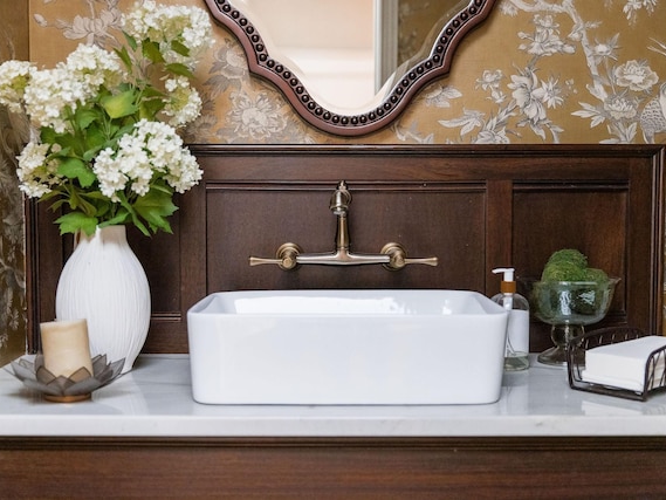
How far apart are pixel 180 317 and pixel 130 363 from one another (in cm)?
20

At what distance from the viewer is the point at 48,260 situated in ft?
4.81

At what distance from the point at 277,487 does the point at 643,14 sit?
1140mm

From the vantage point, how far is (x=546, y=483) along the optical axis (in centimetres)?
103

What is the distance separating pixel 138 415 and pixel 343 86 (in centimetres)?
76

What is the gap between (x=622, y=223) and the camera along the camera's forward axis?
1.50m

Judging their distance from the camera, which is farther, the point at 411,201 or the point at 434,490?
the point at 411,201

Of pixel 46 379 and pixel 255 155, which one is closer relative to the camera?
pixel 46 379

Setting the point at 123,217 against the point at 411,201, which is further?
the point at 411,201

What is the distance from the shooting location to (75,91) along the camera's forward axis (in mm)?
1176

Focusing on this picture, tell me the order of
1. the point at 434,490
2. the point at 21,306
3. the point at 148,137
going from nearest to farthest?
the point at 434,490
the point at 148,137
the point at 21,306

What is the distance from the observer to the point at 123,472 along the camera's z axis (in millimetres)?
1028

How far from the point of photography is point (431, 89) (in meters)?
1.48

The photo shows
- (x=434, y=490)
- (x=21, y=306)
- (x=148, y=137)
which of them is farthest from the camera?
(x=21, y=306)

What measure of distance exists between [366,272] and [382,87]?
365 mm

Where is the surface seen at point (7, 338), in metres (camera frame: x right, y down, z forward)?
(-0.59, 0.16, 1.37)

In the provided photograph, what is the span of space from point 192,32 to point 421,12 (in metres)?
0.46

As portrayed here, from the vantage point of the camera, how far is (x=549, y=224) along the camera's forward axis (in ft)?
4.89

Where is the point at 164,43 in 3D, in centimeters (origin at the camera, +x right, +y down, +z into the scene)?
(-29, -36, 130)

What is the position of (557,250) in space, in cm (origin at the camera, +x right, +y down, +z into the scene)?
(45, 0, 149)

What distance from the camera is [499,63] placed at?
1482 millimetres

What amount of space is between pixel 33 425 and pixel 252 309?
18.8 inches

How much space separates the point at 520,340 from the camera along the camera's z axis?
1.33 metres
